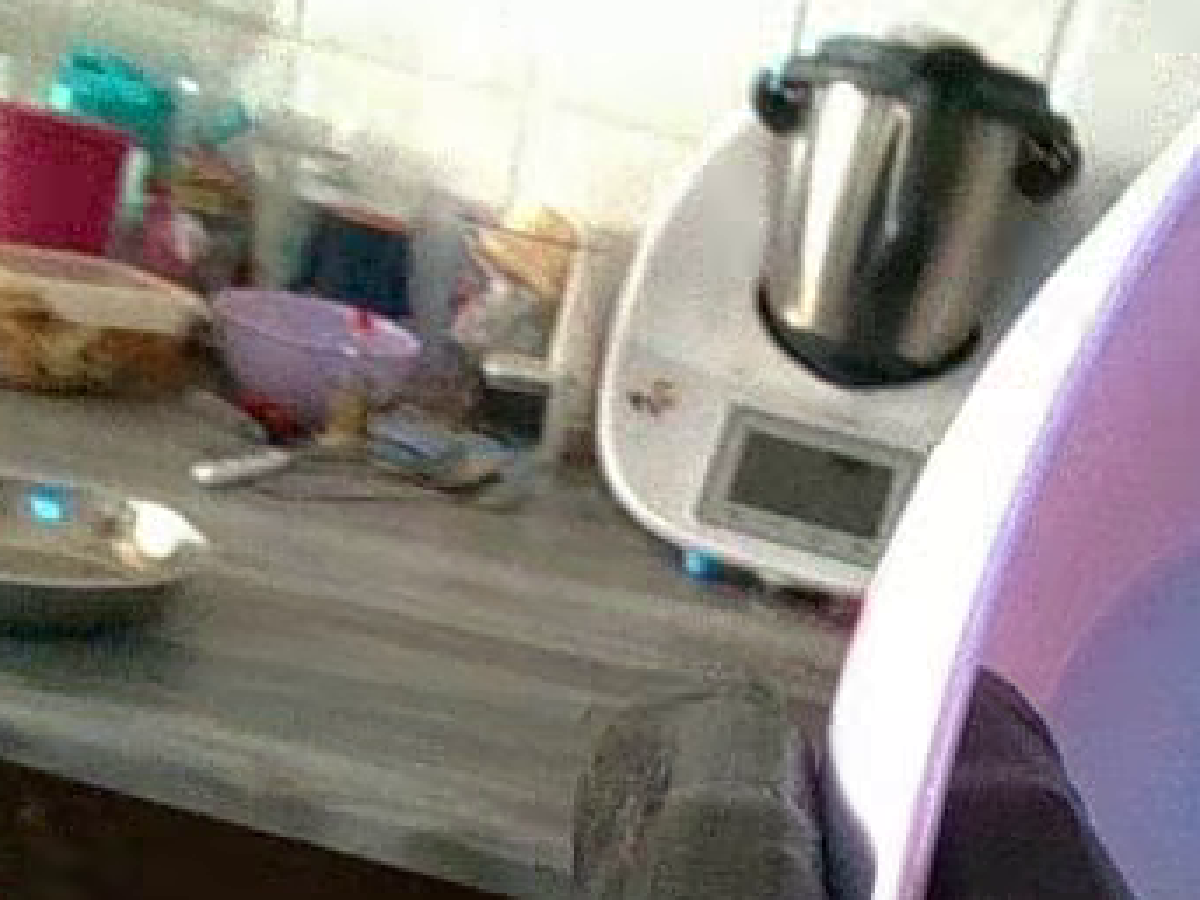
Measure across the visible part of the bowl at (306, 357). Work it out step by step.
Real size ~ 11.9 cm
Edges: (219, 332), (394, 384)
Size in pixels = sqrt((394 - 219)**2 + (384 - 332)**2) = 183 px
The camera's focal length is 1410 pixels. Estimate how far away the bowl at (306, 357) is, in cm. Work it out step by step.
Distance from the camera = focal length * real size / size in pixels = 1410 * 11.9 / 183 = 91.7 cm
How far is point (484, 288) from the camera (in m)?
1.05
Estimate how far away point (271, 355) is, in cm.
92.9
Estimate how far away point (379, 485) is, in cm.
85.4
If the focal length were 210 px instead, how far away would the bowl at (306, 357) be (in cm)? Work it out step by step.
Distance from the camera = focal length * real size / size in pixels = 210 * 11.9 / 183 = 13.7 cm
